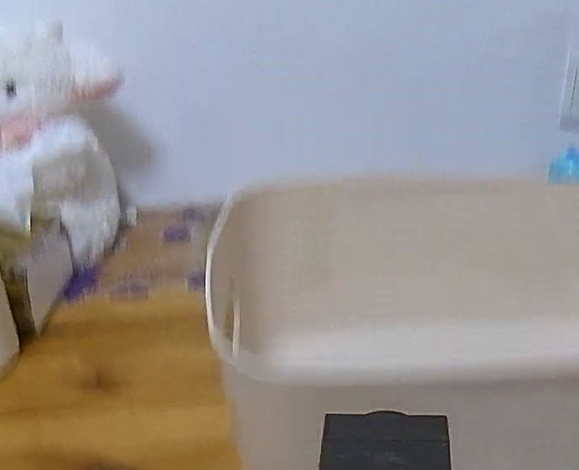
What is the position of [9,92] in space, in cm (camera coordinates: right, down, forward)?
(-25.1, -13.4, 51.3)

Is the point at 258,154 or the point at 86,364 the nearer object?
the point at 86,364

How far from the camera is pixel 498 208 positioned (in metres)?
0.403

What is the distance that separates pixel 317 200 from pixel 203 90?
30.5 cm

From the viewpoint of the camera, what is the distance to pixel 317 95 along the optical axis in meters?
0.664

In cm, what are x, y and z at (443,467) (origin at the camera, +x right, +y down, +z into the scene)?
(3.4, 5.2, 13.0)

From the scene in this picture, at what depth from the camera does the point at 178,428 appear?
14.22 inches

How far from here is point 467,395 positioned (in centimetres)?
21.2

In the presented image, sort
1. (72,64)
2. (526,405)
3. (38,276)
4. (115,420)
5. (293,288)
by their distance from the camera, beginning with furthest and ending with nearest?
1. (72,64)
2. (38,276)
3. (293,288)
4. (115,420)
5. (526,405)

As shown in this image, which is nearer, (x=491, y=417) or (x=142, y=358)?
(x=491, y=417)

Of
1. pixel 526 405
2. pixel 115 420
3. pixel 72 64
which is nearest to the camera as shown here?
pixel 526 405

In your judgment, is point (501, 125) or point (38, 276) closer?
point (38, 276)

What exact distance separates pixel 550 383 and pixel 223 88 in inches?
20.23

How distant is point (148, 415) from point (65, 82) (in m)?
0.320

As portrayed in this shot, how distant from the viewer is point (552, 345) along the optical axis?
416 millimetres

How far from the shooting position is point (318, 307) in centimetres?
42.1

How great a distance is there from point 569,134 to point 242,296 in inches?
20.54

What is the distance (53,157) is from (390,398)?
1.330 ft

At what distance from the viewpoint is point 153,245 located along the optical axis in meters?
0.602

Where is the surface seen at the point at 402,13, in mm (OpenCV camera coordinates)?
(112, -240, 636)

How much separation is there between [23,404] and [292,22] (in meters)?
0.446

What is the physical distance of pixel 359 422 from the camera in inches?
5.80

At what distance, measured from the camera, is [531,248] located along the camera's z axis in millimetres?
412
